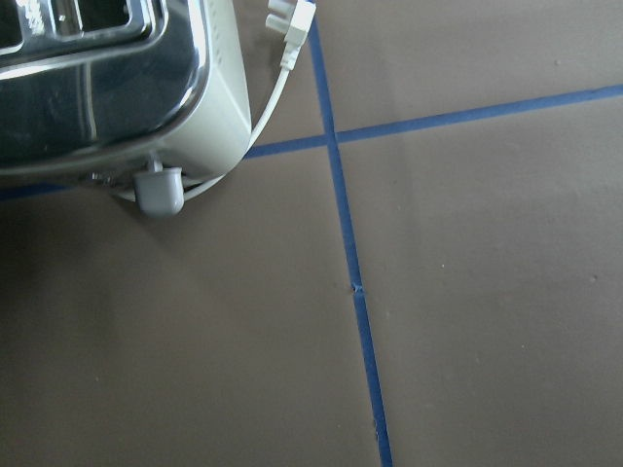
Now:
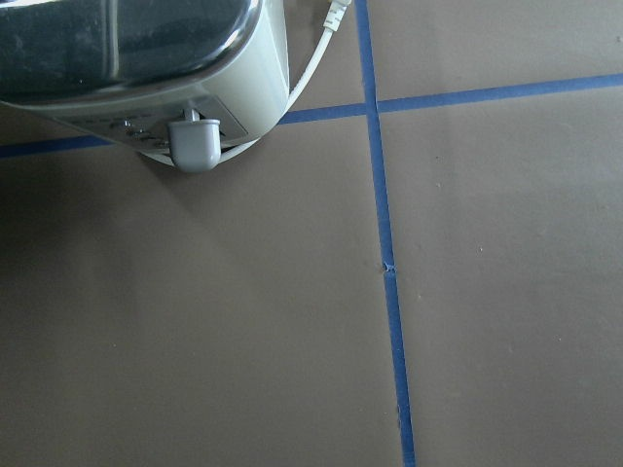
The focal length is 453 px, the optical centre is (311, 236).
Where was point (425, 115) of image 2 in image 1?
[382, 143]
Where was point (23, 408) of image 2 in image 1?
[11, 447]
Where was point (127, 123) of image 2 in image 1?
[93, 176]
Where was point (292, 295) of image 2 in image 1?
[267, 320]
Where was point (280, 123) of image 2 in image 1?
[246, 157]
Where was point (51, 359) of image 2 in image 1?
[36, 398]
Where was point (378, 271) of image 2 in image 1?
[347, 292]
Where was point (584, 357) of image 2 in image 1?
[546, 361]
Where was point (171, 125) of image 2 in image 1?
[135, 176]
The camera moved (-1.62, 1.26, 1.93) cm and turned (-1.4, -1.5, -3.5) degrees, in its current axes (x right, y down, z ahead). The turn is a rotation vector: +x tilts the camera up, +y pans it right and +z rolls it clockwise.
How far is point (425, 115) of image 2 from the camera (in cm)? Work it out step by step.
Same point in image 1: (382, 143)
Lens distortion: small
Corrected for the turn = (382, 143) rotated by (1.4, 1.5, 3.5) degrees = (401, 136)
Parallax in x = 401 - 425 = -24 px
Pixels from centre = 401 - 311 = 90 px
Depth = (focal length × move right - pixels from centre × move ahead) / parallax = (453 × (-1.62) - 90 × 1.93) / (-24) = (-733.86 - 173.7) / (-24) = -907.56 / (-24) = 37.8 cm
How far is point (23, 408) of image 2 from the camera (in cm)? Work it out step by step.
Same point in image 1: (11, 447)
Lens distortion: small
Corrected for the turn = (11, 447) rotated by (1.4, 1.5, 3.5) degrees = (19, 413)
Parallax in y = 413 - 408 = 5 px, too small to triangulate
Estimated depth ≈ 38.1 cm
